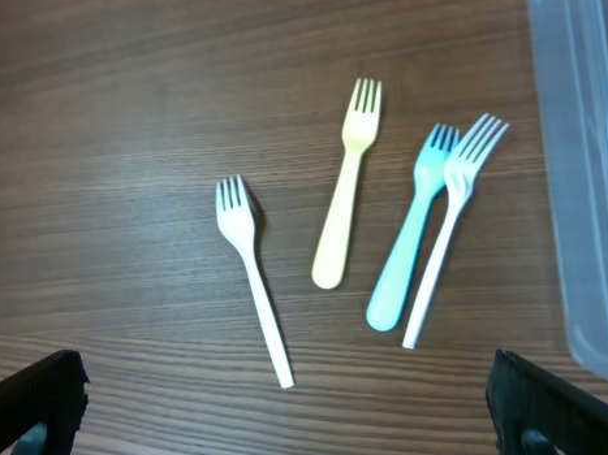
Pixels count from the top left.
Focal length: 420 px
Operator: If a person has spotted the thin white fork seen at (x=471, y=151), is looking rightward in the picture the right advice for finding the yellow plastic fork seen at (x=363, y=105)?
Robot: no
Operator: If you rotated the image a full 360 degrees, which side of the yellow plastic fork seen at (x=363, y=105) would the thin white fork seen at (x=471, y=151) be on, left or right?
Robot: right
